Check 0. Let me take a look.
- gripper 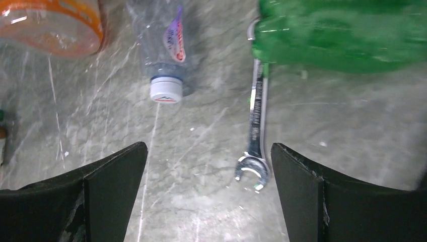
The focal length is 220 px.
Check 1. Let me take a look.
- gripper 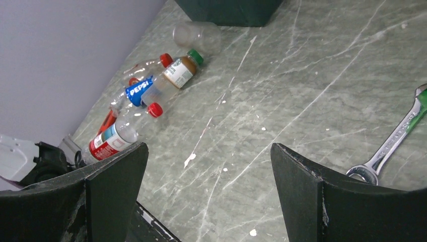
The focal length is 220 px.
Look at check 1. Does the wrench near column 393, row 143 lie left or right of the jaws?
I'd say right.
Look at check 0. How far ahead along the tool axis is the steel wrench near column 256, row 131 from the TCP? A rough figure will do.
Something like 51 millimetres.
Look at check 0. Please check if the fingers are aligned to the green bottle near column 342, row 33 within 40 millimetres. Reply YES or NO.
NO
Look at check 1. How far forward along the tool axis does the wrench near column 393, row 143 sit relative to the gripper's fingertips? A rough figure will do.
69 millimetres ahead.
